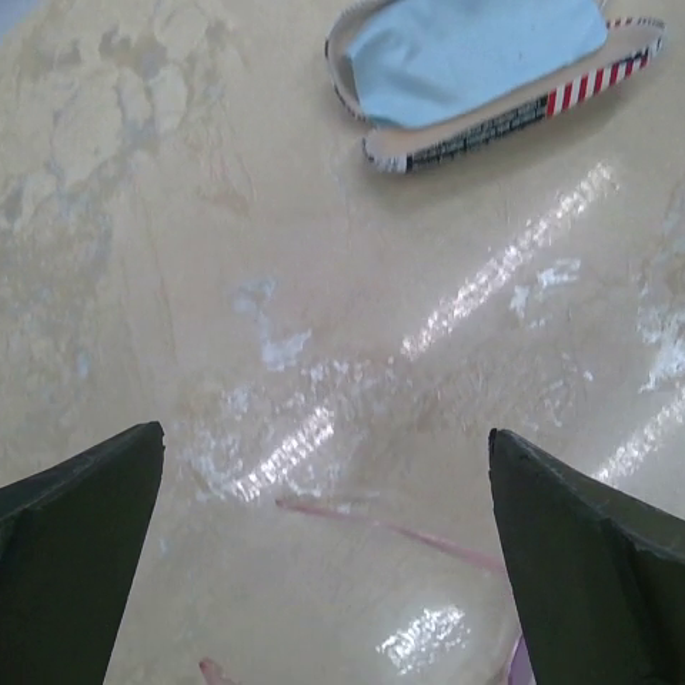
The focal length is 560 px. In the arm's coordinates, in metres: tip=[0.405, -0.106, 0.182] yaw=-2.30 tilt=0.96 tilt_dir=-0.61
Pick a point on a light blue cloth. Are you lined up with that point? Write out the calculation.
Light blue cloth: pixel (428, 60)
Spot straight below the gripper: (385, 423)
Error right in the picture ≈ 0.027 m
Error up in the picture ≈ 0.200 m
Picture right, in the arm's axes = (cos(yaw), sin(yaw)) = (cos(-2.30), sin(-2.30)) = (-0.666, -0.746)
Picture up, in the arm's axes = (-sin(yaw), cos(yaw)) = (0.746, -0.666)
Move = error right × picture right + error up × picture up = 0.027 × (-0.666, -0.746) + 0.200 × (0.746, -0.666) = (0.131, -0.153) m
New position = tip + move = (0.405, -0.106) + (0.131, -0.153) = (0.536, -0.259) m
Length of the move = √(0.131² + (-0.153)²) = 0.201 m
Lined up (within 0.02 m)? 0.201 ≥ 0.02, so no
